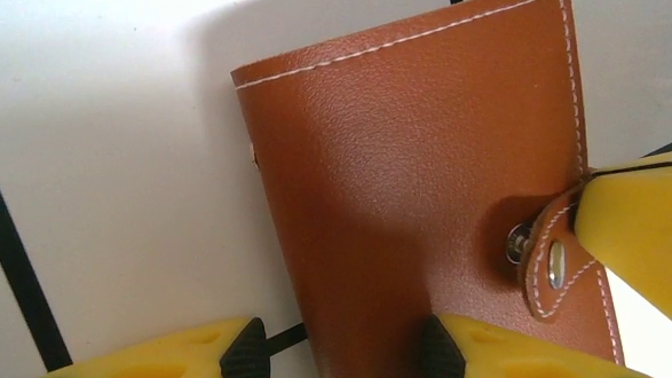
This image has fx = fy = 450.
**Compute the distance along the gripper's forward axis from the finger tips to the brown cover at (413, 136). Use centimeters.**
0.6 cm

**In which lateral direction, left or right, does the brown cover sit relative to the gripper?**
Right

**Given the wrist camera frame, should the end effector be moved up or down to point directly at the brown cover?**
Up

